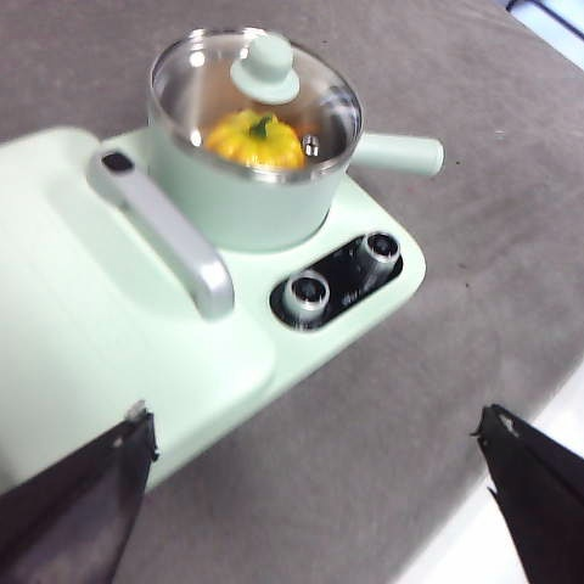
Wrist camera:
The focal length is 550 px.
Measured from the camera, what are the coordinates of the lid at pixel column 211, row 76 along x right, y down, z forward? Please use centimetres. (-7.9, -15.9, 40.7)
so where's the mint-green knob relative to the camera? x, y, z please, in centimetres, axes x right, y down, z forward. (-3.6, -14.6, 37.4)
